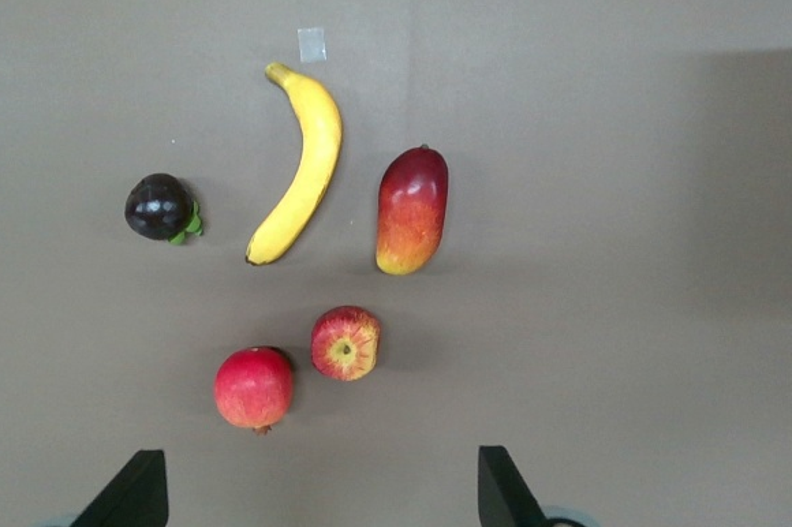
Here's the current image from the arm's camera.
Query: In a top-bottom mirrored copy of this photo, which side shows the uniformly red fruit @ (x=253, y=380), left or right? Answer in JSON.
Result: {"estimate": "left"}
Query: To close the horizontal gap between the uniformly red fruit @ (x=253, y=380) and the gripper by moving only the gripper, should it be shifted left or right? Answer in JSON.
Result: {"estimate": "left"}
